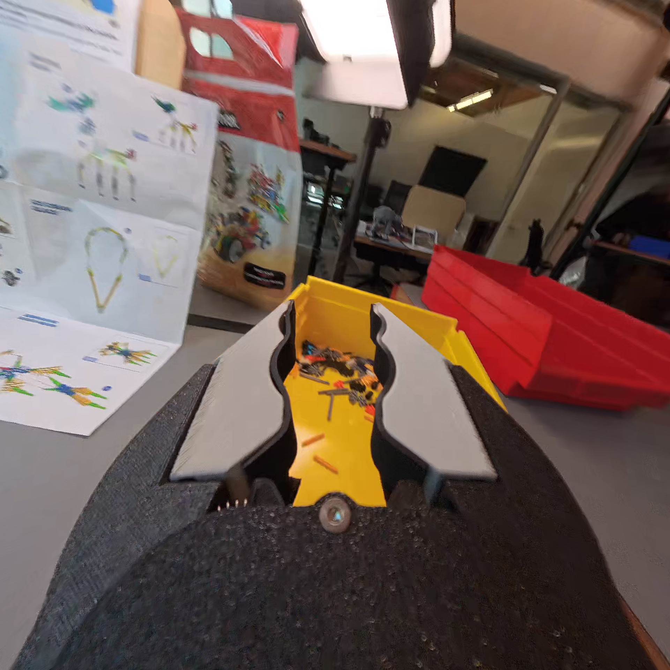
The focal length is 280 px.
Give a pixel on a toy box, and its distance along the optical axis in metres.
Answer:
[253,199], 0.411 metres

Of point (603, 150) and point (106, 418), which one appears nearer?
point (106, 418)

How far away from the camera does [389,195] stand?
272.6cm

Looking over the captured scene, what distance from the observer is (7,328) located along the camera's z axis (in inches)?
12.29

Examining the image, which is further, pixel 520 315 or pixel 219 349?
pixel 219 349

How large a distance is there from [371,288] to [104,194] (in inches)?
94.20

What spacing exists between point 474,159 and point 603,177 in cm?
359.3

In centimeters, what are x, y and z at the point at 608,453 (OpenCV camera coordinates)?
(27.5, 12.0, 28.3)

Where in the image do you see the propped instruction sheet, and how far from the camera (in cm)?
(109, 217), 32.9 cm

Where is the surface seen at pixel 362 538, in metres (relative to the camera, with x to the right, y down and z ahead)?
(0.005, 0.035, 0.049)

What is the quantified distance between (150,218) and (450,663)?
0.42 meters

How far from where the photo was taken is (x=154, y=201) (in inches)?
13.11

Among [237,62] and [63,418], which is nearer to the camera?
[63,418]

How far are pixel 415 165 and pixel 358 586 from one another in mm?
4120

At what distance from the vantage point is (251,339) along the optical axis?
0.349ft

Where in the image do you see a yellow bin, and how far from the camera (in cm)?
[446, 326], 38.3 cm

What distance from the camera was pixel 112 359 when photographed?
1.023 ft

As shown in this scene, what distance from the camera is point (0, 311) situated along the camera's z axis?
1.087ft

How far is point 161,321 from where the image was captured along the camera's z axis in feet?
1.16

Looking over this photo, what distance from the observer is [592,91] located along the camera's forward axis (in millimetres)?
3078
